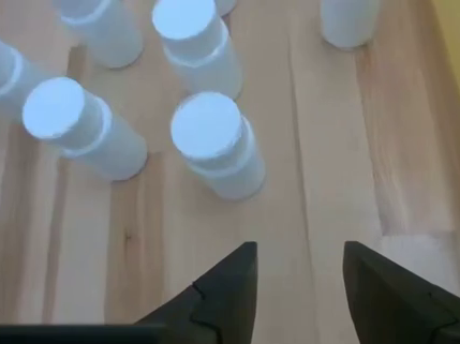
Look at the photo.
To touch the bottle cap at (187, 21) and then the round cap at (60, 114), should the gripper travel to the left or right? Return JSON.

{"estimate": "left"}

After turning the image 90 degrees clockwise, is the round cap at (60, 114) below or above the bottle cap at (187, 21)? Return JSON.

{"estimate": "above"}

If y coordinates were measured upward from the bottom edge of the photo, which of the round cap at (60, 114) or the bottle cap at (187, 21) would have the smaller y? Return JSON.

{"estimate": "the round cap"}

